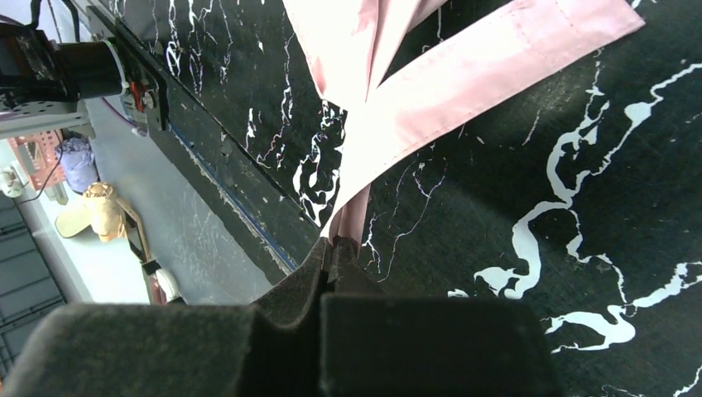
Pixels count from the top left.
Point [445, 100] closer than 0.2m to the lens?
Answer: yes
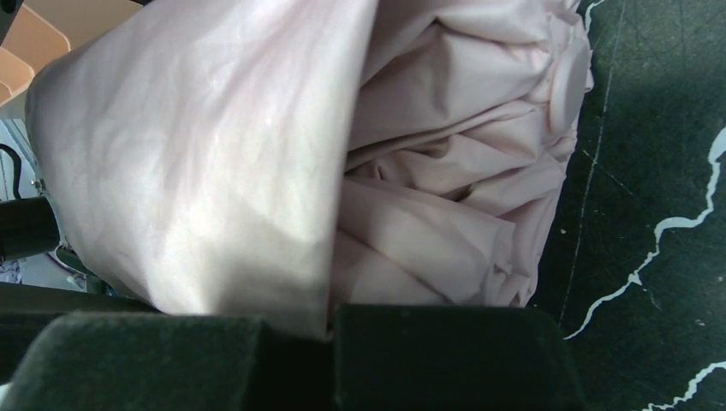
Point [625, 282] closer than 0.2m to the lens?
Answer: yes
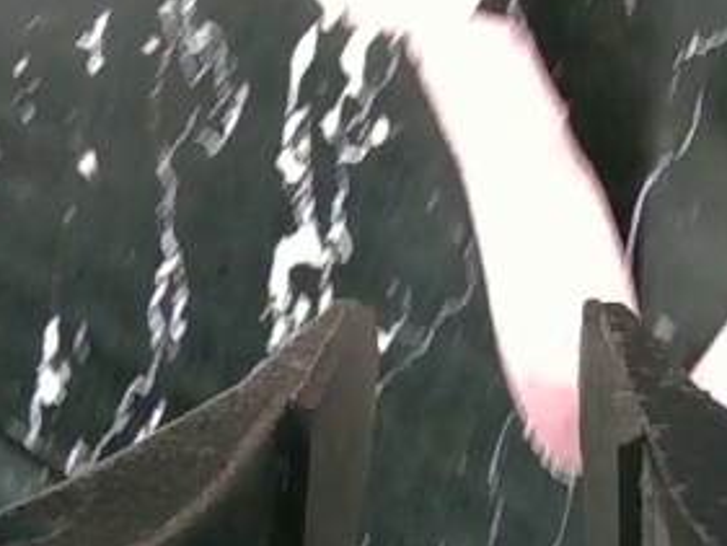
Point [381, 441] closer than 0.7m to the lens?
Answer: yes
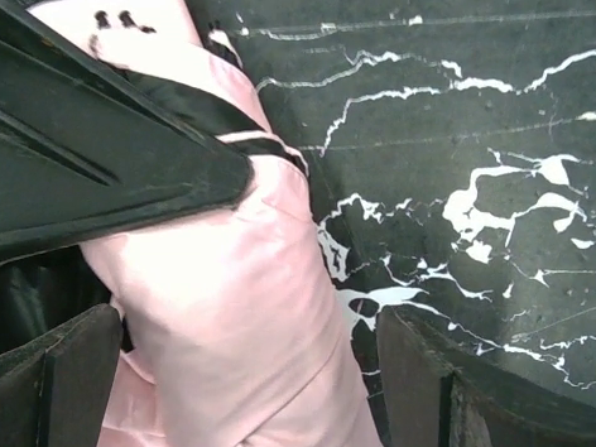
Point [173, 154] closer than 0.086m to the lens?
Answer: no
